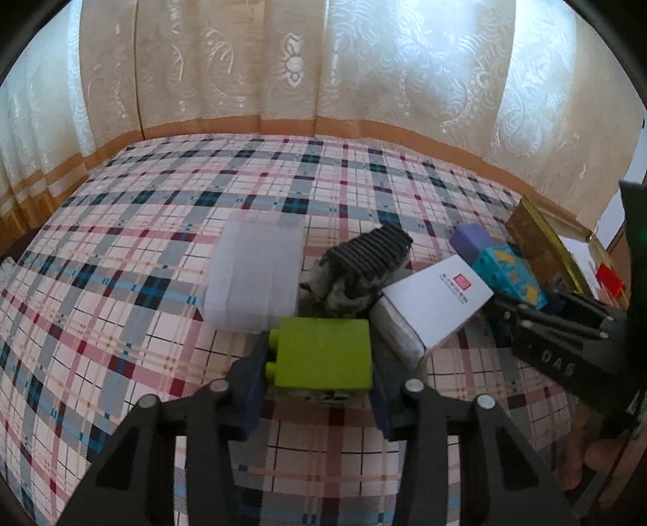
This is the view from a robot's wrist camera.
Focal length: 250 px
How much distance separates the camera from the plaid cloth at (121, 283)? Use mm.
Depth: 138 mm.
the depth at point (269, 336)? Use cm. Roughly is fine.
I'd say 10 cm.
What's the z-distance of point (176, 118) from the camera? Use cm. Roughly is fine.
Estimated at 30 cm.
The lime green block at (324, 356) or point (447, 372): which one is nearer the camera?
Pretty sure it's the lime green block at (324, 356).
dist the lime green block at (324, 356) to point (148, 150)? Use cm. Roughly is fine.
About 41 cm, straight-line.
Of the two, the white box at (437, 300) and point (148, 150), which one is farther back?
The more distant is point (148, 150).
